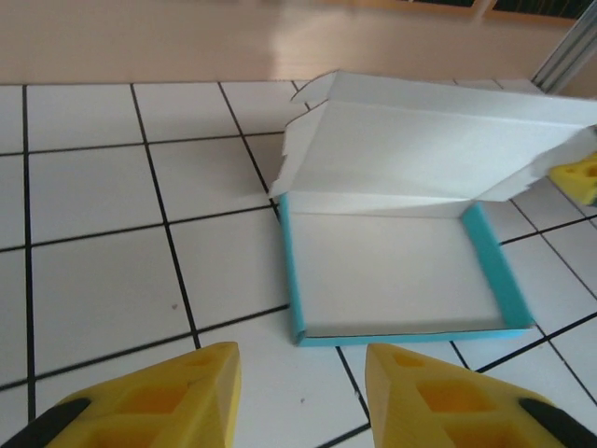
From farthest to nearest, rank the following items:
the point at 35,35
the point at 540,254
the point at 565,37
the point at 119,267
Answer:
the point at 565,37 > the point at 540,254 > the point at 35,35 > the point at 119,267

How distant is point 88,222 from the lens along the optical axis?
297mm

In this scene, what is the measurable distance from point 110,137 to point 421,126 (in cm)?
28.6

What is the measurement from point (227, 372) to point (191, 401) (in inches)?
0.63

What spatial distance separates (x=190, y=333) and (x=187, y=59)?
1.007 feet

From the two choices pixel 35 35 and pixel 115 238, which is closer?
pixel 115 238

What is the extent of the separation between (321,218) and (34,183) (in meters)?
0.251

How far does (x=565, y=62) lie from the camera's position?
2.142 ft

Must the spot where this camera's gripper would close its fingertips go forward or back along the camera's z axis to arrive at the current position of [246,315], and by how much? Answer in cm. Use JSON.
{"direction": "forward", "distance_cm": 18.9}

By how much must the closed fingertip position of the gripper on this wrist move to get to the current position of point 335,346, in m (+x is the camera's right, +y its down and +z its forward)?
(0.028, 0.059, 0.191)

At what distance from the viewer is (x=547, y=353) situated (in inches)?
12.96

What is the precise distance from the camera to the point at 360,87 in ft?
0.716

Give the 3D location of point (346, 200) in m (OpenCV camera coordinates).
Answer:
(0.047, -0.025, 0.352)

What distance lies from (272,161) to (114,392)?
340 mm

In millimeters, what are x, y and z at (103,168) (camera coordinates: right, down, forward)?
(-175, -52, 332)

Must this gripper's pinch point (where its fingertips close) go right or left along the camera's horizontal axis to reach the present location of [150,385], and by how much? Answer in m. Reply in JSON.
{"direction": "left", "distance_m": 0.030}

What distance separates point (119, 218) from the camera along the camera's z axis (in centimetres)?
30.6

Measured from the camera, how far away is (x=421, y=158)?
0.957 feet

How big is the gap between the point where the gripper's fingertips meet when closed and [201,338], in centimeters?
19.0

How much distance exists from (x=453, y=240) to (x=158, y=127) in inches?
12.98

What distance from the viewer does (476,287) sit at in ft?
1.167

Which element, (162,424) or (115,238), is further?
(115,238)

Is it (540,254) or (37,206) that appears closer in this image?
(37,206)

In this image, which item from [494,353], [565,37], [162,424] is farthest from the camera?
[565,37]

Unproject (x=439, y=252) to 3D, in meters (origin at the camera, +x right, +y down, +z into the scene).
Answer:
(0.144, 0.027, 0.371)

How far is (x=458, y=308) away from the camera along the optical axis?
0.335 m

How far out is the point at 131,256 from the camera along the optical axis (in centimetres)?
28.9
